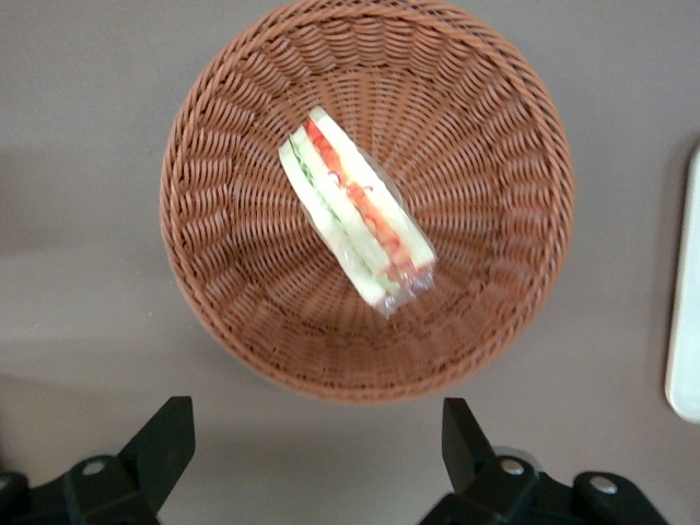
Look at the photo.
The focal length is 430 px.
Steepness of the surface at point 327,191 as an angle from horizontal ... 44 deg
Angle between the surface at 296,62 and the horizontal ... 62 deg
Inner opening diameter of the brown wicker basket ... 10.8 in
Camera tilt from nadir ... 14 deg
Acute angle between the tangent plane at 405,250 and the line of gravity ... 62 deg
